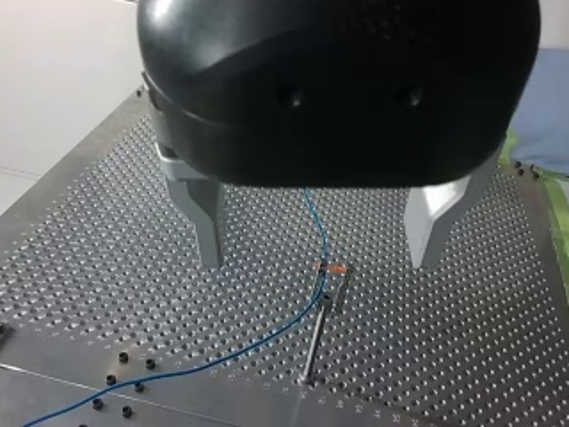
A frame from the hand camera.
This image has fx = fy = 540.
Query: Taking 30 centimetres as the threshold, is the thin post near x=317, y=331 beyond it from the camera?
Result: Yes
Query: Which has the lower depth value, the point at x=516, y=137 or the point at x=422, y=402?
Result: point at x=422, y=402
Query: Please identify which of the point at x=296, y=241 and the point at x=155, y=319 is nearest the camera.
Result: point at x=155, y=319
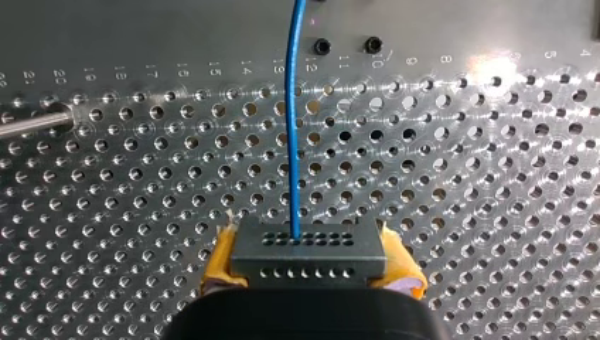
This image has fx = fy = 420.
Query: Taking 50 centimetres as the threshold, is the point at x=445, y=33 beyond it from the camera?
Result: No
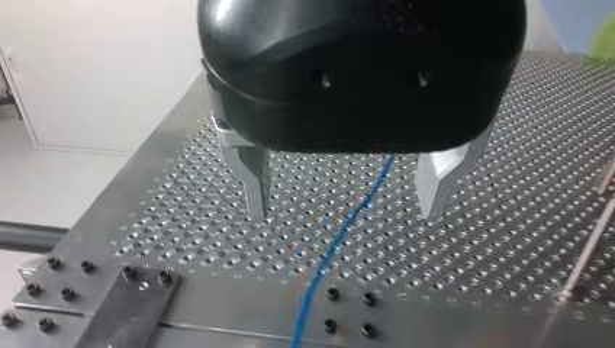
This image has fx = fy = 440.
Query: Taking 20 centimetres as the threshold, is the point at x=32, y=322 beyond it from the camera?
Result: Yes
